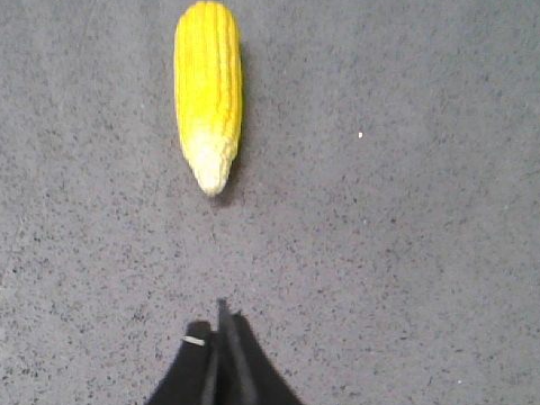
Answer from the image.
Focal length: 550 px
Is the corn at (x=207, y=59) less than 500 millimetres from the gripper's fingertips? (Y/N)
Y
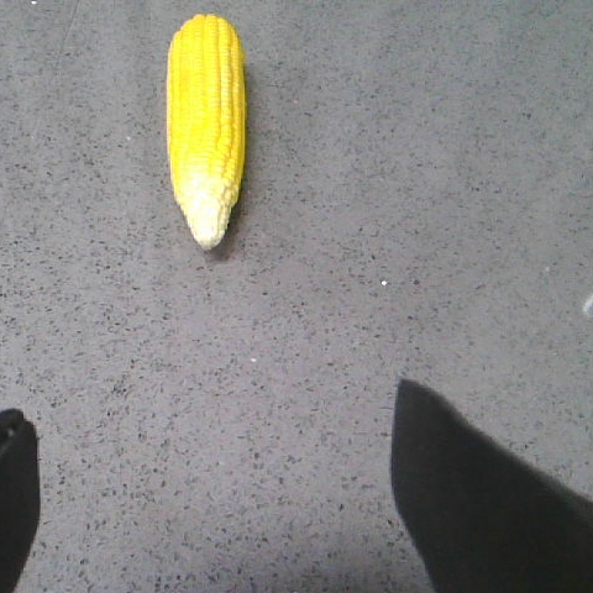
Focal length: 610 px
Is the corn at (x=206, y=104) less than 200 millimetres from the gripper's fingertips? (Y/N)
N
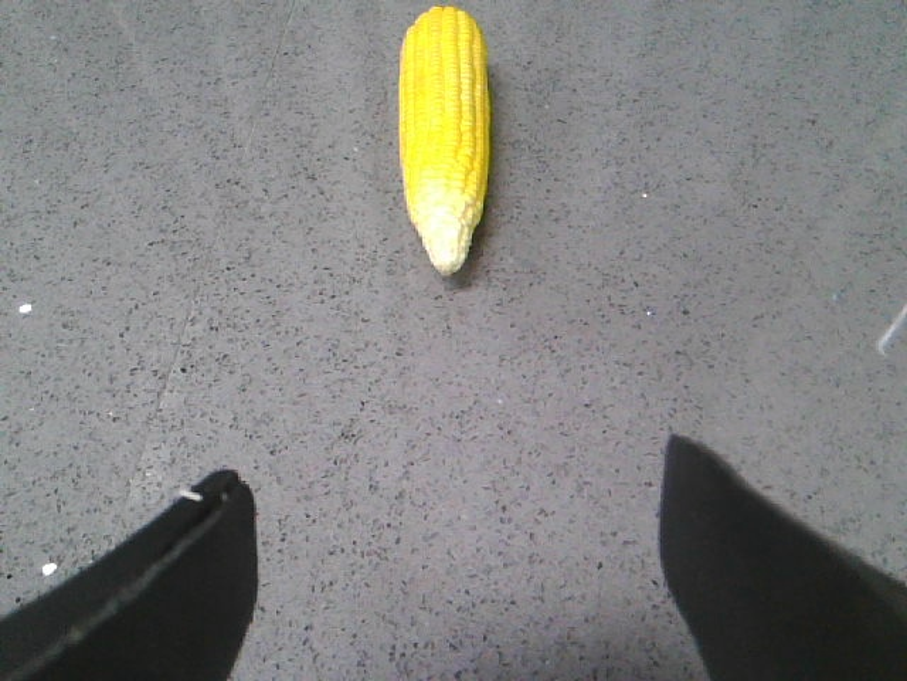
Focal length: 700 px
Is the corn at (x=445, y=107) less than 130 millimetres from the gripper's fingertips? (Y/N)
N
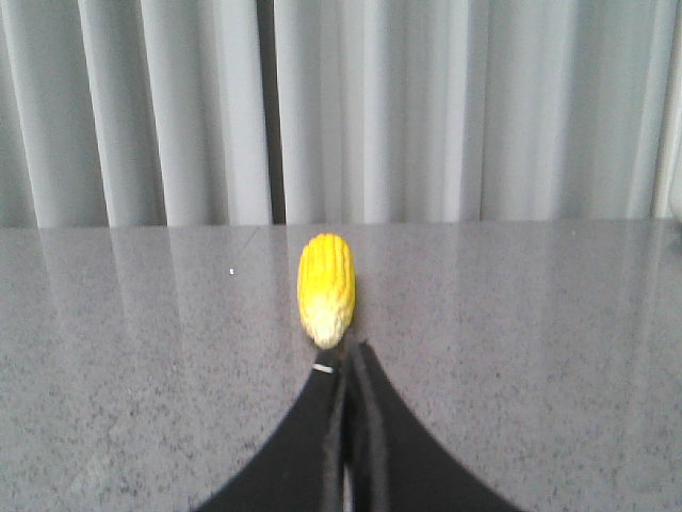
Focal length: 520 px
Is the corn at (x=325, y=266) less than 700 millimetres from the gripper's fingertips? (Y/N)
Y
